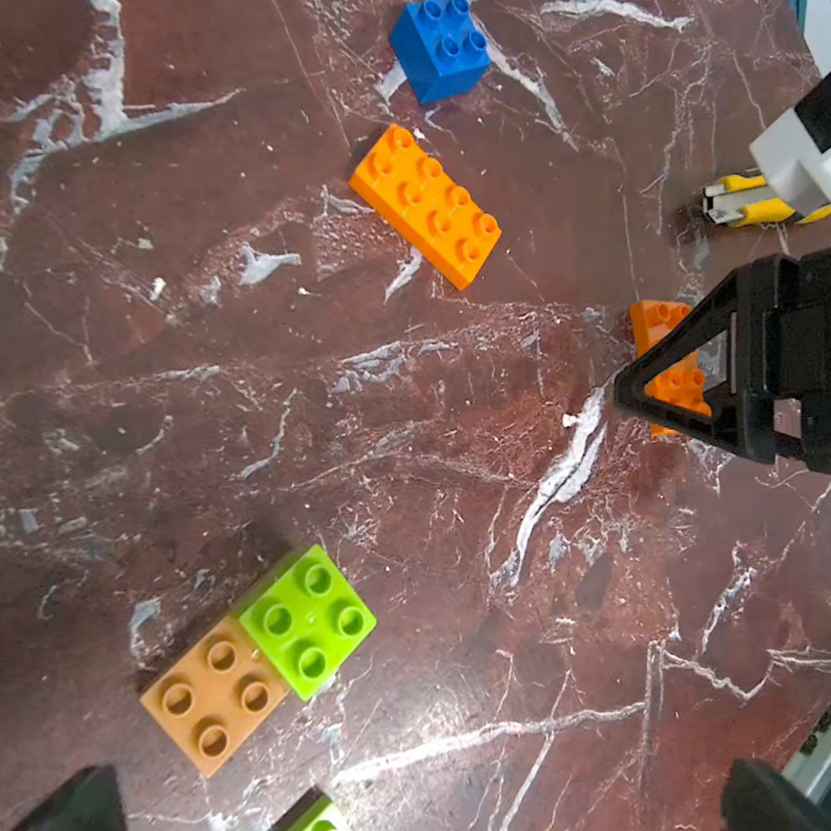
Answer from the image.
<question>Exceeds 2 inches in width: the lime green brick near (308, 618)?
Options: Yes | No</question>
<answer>No</answer>
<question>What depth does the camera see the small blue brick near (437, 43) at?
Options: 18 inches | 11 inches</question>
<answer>11 inches</answer>
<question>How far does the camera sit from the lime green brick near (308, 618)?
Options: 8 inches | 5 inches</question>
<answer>8 inches</answer>
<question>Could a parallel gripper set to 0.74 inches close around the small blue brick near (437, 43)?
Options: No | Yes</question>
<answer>No</answer>
